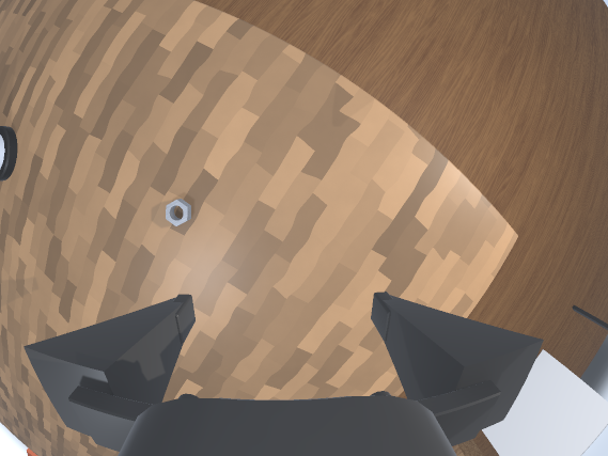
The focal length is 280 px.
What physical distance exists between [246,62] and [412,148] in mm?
211

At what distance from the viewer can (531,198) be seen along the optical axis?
52.76 inches

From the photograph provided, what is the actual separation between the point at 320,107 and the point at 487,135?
4.768 ft

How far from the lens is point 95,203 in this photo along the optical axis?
0.900 ft

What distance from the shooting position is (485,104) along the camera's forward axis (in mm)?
1211

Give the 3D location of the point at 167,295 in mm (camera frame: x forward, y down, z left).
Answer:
(303, 83, 168)

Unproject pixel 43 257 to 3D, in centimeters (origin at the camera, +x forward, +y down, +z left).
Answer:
(27.9, 4.5, 38.9)

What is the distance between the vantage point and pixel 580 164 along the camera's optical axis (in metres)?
1.34

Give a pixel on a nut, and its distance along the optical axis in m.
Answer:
(172, 215), 0.279 m

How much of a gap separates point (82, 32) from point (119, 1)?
0.07 m

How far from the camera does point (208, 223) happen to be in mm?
291

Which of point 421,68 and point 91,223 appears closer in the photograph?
point 91,223

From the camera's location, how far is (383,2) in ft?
3.52

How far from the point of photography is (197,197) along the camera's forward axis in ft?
0.93

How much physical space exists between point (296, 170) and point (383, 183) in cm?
9.7

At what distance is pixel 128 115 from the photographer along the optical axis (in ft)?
0.85

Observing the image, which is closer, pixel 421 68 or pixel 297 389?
pixel 297 389
